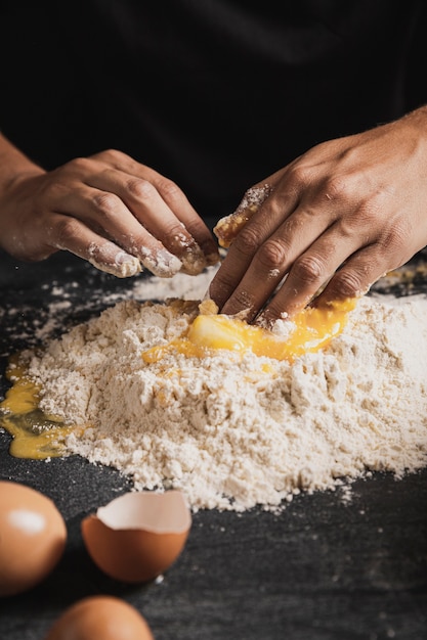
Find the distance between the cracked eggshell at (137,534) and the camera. About 47.0 cm from the camera.
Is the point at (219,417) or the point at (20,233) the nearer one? The point at (219,417) is nearer.
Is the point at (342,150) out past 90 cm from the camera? no
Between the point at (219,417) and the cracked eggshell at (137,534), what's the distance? It's about 10.3 cm.
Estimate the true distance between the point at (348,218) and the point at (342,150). ~4.9 cm
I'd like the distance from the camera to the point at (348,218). The camera is 59.0 cm from the point at (348,218).
